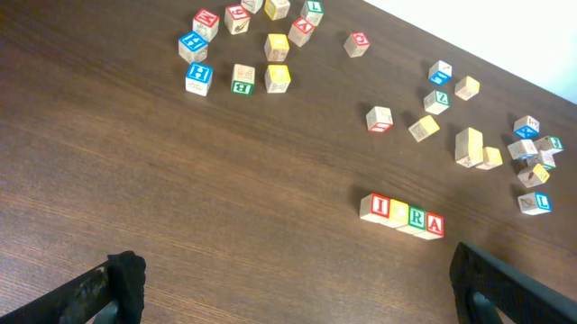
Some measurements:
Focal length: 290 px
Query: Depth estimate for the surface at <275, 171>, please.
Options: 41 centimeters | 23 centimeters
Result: 41 centimeters
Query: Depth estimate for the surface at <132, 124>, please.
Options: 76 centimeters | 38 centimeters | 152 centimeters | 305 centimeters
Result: 38 centimeters
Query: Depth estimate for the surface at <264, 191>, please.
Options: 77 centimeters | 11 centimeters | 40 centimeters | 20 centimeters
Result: 40 centimeters
